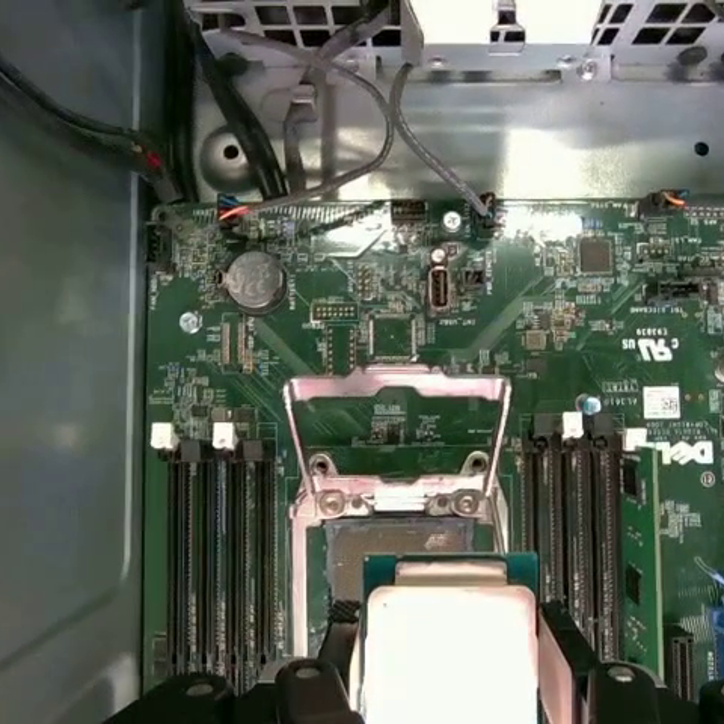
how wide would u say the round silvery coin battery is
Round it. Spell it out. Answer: Two centimetres
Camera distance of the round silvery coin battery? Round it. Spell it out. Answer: Twenty-one centimetres
